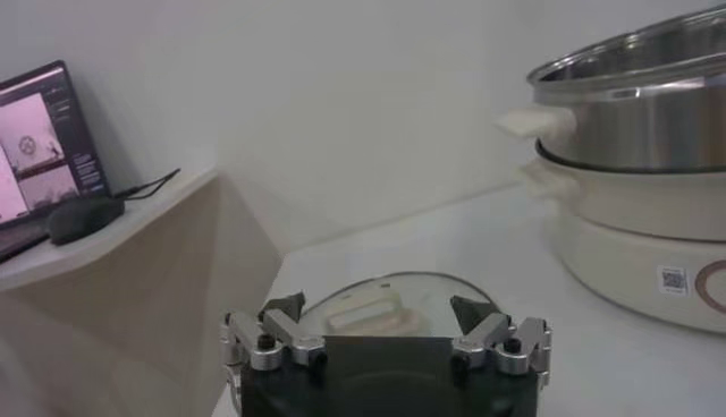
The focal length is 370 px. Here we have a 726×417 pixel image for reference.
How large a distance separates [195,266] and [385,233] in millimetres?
410

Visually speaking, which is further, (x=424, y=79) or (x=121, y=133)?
(x=121, y=133)

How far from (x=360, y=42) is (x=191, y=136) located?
348 millimetres

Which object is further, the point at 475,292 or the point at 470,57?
the point at 470,57

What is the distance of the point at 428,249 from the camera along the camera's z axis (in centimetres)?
57.0

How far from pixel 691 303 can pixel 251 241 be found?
66.8 cm

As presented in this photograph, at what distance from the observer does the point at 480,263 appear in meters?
0.496

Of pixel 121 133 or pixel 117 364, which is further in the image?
pixel 117 364

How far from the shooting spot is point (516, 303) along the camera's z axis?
40.7 centimetres

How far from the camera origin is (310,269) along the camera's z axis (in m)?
0.645

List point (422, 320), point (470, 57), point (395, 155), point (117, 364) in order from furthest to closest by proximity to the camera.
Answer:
point (117, 364) → point (395, 155) → point (470, 57) → point (422, 320)

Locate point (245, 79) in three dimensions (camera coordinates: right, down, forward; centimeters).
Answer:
(-20.5, -22.4, 64.0)

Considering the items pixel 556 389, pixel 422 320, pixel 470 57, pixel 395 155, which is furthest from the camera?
pixel 395 155

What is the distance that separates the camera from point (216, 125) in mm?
671

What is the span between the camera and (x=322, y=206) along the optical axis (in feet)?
2.344

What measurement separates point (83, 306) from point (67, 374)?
0.225 m

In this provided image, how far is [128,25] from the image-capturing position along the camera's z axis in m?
0.620

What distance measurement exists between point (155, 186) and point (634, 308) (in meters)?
0.712

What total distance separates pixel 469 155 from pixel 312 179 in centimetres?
28.7

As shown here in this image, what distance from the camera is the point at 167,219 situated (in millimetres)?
737

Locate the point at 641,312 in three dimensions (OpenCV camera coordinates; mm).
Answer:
(246, 91, 328)

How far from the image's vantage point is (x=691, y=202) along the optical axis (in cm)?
25.7

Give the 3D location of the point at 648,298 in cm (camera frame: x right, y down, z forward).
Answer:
(24.2, 7.6, 31.5)
